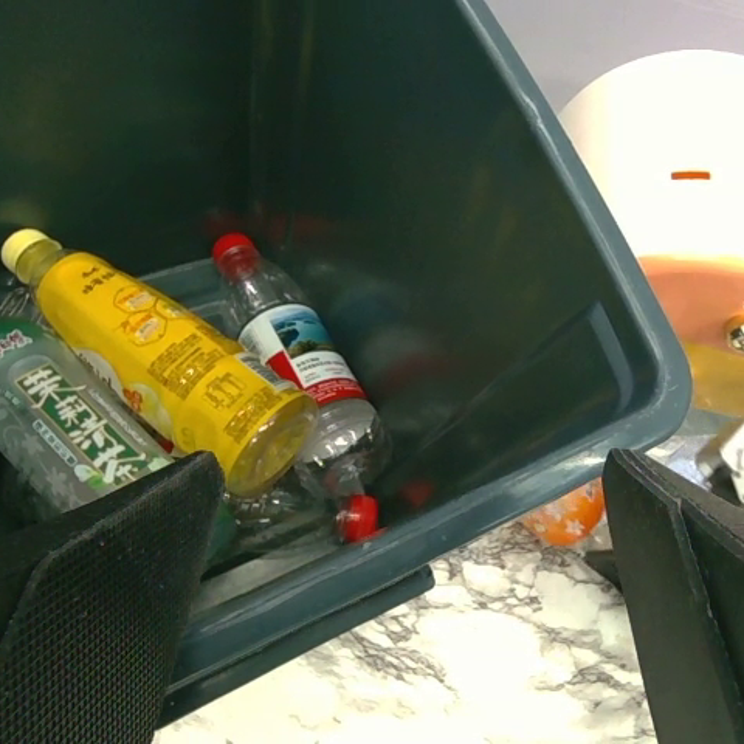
Query: If the photo were a map with north at the top, would the marble be north of the yellow bottle seen at 197,386?
Result: No.
Query: Splitting the picture with one vertical line so the marble and the yellow bottle seen at 197,386 land on different sides, which side gets the marble: left or right?
Result: Right.
Query: In standard image pixel coordinates, would the check x(the yellow bottle seen at 197,386) < x(the marble) pass?
Result: Yes.
